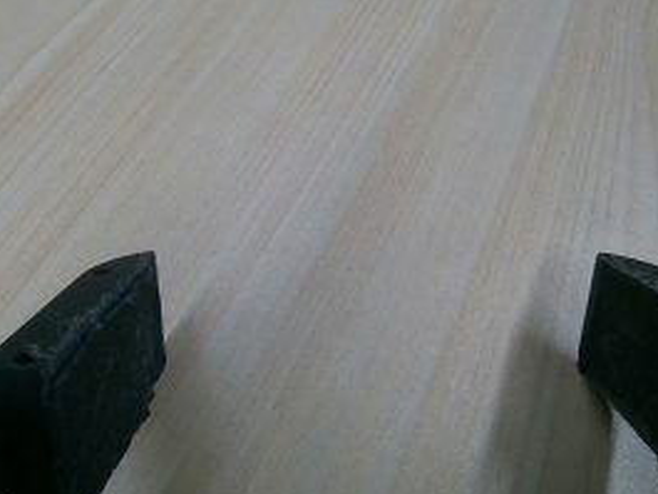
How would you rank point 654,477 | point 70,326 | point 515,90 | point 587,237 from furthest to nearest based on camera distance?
point 515,90 > point 587,237 > point 654,477 > point 70,326

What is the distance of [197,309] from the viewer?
109mm

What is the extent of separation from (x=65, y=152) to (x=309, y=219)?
0.061 m

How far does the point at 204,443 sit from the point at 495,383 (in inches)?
2.17

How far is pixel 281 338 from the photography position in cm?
10.6

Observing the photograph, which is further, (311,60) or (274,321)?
(311,60)

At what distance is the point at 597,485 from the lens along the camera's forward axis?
9.4 cm

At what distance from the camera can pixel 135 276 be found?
7.9cm

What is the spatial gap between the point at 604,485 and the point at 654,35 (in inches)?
4.74

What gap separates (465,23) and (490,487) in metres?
0.119

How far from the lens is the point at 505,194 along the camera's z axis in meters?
0.122

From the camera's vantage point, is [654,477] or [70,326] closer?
[70,326]

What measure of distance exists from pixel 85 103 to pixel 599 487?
5.48 inches

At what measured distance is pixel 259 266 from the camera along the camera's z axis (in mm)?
113

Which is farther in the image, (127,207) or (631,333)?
(127,207)

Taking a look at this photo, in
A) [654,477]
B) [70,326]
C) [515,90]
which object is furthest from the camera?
[515,90]

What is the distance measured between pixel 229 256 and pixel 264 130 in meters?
0.035

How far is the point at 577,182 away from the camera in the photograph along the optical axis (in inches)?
4.89

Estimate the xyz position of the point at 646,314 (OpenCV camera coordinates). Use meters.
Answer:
(0.045, 0.009, 0.076)

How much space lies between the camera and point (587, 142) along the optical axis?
0.130 meters

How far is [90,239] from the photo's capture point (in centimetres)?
11.6

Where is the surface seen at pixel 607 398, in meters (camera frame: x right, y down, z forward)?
(0.052, 0.029, 0.101)

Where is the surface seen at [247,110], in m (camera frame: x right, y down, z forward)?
(-0.020, -0.034, 0.133)
